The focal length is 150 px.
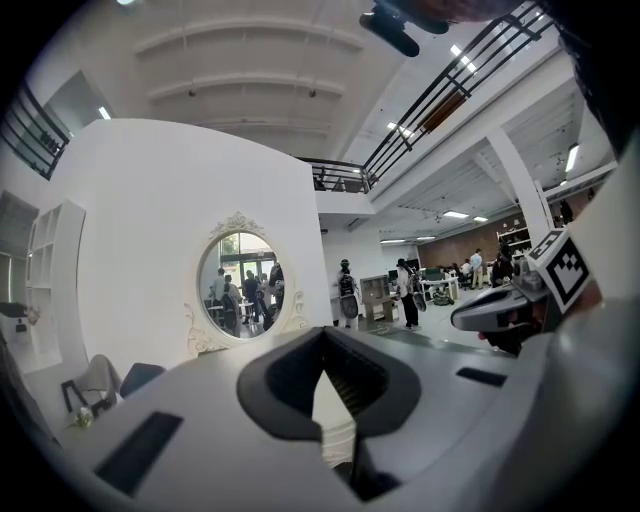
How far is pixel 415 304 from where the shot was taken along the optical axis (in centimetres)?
304.1

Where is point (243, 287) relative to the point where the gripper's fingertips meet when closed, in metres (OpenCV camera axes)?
(-0.415, 0.119, 0.628)

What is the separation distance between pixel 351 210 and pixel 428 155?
5.249 feet

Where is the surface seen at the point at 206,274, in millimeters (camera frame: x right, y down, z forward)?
(-601, 103, 682)

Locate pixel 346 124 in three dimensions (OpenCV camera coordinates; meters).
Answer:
(0.708, -3.548, 3.294)

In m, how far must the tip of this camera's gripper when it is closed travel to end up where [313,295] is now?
0.743

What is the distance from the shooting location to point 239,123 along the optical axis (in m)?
3.165

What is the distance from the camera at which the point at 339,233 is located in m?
3.891

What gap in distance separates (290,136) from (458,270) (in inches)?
292.83

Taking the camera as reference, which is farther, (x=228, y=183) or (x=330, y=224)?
(x=330, y=224)

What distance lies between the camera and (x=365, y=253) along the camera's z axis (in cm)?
407.0

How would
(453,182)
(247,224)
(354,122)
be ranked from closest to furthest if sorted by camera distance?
(247,224), (453,182), (354,122)

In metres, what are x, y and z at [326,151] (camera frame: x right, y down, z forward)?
(0.207, -3.502, 4.490)

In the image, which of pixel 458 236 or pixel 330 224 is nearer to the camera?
pixel 330 224

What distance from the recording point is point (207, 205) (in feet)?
2.313

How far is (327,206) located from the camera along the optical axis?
8.665 feet

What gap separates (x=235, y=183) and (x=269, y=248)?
1.488ft

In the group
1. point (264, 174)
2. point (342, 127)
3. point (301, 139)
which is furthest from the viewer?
point (301, 139)

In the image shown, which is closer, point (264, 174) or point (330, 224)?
point (264, 174)

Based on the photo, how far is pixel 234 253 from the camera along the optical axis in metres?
0.749

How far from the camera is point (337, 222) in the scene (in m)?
3.450

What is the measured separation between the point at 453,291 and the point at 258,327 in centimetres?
586.2

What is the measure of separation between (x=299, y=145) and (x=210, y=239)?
17.124 feet

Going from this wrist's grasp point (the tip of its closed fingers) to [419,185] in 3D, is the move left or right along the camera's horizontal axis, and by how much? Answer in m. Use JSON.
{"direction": "right", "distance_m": 1.634}

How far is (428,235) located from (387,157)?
3621 millimetres

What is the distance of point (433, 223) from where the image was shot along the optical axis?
14.490 ft

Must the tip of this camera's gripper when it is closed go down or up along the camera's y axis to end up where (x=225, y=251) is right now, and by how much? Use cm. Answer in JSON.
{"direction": "up", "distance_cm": 7.3}
